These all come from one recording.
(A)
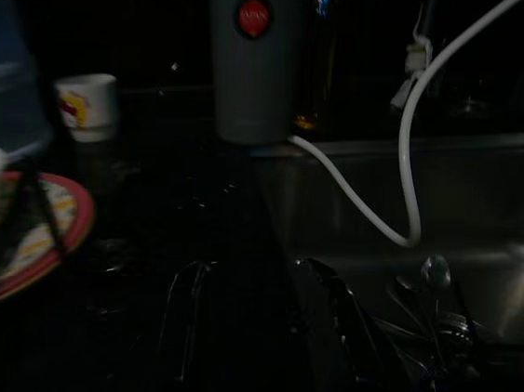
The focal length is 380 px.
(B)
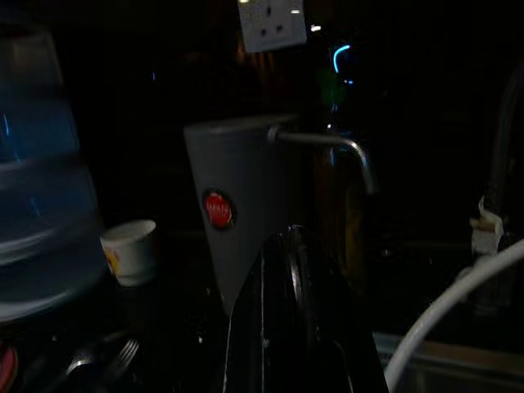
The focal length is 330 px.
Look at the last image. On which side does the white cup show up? left
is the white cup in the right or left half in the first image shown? left
